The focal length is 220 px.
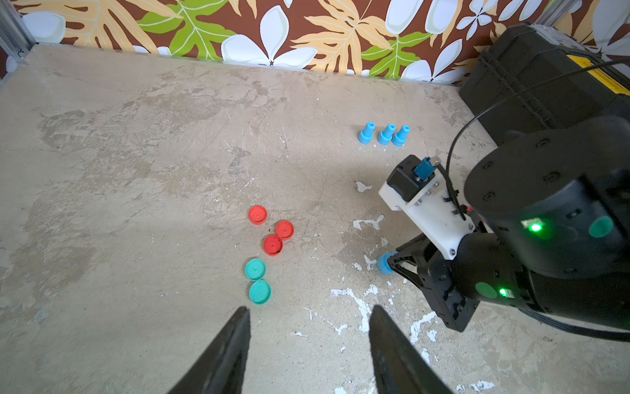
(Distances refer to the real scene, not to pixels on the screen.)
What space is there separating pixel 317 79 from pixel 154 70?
34.3 centimetres

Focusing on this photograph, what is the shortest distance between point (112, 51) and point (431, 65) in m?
0.790

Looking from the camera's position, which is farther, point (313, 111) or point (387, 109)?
point (387, 109)

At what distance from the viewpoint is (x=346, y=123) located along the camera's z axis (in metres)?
0.478

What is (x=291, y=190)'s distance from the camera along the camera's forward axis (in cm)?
36.1

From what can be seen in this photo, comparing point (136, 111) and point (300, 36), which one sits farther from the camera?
point (300, 36)

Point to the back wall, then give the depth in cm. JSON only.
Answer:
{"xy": [307, 33], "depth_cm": 52.0}

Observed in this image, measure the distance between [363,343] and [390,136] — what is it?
0.354 metres

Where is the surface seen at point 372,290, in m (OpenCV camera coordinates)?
(0.084, 0.127, 0.308)

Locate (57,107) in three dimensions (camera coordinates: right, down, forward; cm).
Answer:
(-40.0, -12.6, 34.6)

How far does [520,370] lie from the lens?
0.973ft

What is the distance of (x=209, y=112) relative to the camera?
0.409 meters

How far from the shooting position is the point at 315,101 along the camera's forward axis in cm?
49.4

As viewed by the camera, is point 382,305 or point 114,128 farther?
point 114,128

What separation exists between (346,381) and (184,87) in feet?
1.699

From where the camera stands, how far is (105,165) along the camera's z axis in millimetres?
315

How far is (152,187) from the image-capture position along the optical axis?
31.4 centimetres

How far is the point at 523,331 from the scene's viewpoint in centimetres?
32.6
